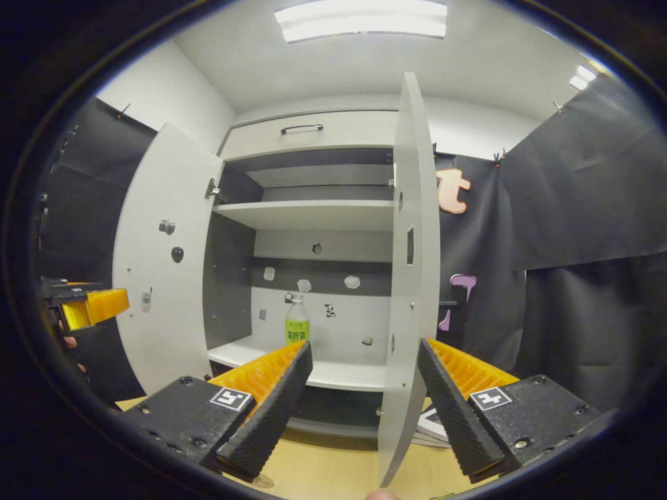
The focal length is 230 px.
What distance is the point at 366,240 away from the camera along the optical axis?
28.76 inches

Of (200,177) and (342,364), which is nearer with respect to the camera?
(200,177)

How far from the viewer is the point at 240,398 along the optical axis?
6.5 cm

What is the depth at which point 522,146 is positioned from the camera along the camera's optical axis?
66.4 centimetres

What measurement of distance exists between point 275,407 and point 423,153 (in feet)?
0.784

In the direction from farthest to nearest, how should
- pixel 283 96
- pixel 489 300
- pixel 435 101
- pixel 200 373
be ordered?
pixel 283 96, pixel 435 101, pixel 489 300, pixel 200 373

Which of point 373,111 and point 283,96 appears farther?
point 283,96

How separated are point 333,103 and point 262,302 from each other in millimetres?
2047

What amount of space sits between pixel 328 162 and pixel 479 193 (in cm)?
81.4

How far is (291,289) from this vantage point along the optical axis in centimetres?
75.9

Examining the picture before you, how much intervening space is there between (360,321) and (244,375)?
64.4cm

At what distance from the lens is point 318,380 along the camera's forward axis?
44.0 centimetres

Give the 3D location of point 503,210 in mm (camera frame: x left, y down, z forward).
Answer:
(-842, -235, 860)

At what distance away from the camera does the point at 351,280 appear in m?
0.720

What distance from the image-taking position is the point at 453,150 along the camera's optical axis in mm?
1033

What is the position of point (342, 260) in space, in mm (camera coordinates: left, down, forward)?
(-31, 38, 737)

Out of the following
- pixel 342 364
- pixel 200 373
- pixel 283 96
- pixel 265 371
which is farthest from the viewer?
pixel 283 96

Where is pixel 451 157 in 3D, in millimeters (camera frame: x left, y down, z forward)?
(-631, -590, 995)

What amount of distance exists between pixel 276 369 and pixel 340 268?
0.630 meters

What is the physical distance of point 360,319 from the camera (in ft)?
2.275

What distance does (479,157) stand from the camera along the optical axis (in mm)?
959

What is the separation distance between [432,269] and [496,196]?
109.7cm

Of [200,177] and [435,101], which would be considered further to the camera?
[435,101]
